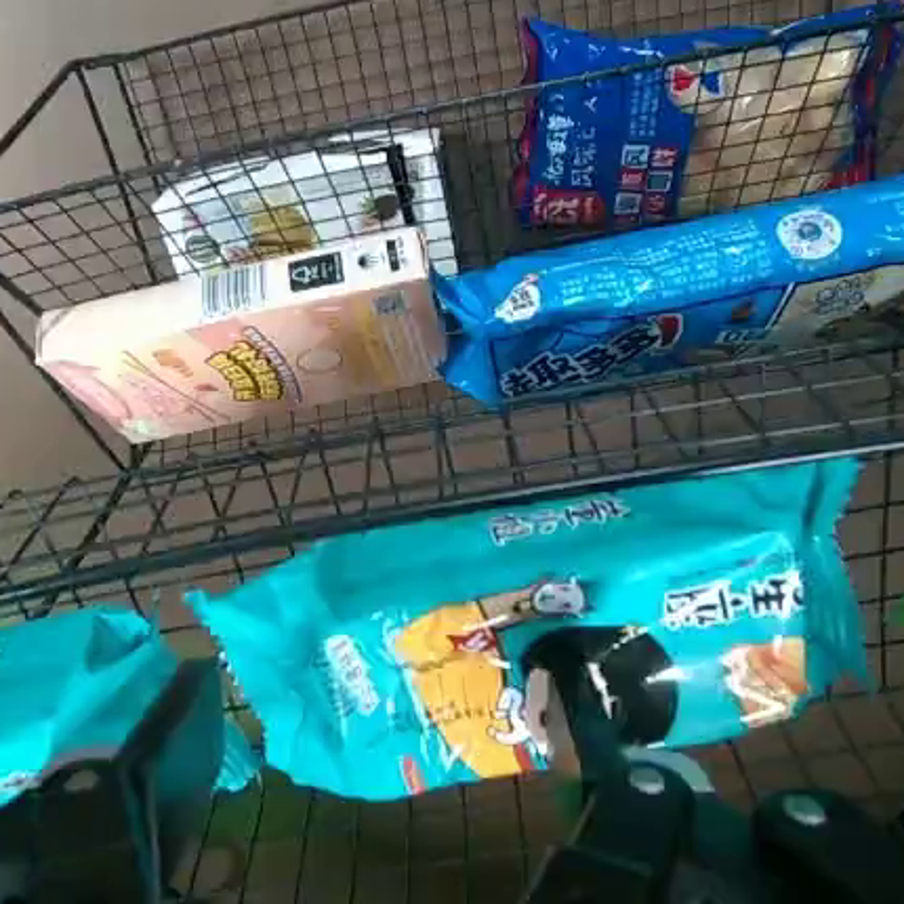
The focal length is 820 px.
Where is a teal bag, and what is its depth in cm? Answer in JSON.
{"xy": [383, 656], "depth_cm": 14.3}
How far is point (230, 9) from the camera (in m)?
0.441
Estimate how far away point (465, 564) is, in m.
0.143
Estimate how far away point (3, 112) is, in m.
0.467
